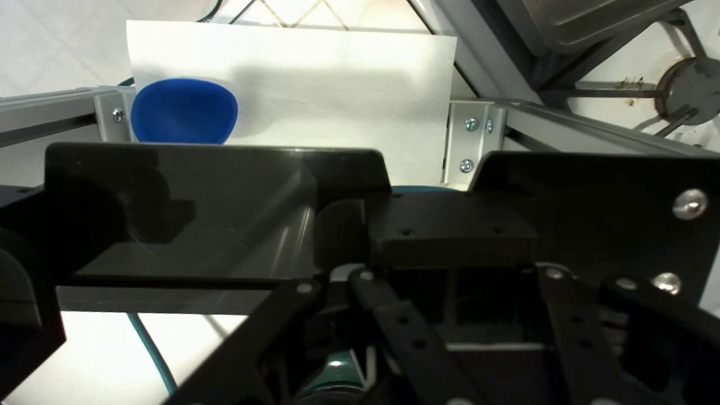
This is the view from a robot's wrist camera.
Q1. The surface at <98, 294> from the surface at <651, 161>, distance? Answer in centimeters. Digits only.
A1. 24.4

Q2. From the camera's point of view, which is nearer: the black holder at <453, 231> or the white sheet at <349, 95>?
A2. black holder

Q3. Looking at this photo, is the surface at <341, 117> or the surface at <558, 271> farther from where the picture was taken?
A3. surface at <341, 117>

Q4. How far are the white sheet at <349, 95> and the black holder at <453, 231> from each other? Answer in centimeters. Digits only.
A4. 26.7

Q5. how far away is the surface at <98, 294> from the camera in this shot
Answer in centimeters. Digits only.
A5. 18.4

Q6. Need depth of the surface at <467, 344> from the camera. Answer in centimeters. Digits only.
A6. 9.9

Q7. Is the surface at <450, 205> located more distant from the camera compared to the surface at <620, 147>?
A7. no

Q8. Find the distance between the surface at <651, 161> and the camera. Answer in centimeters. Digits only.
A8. 17.0

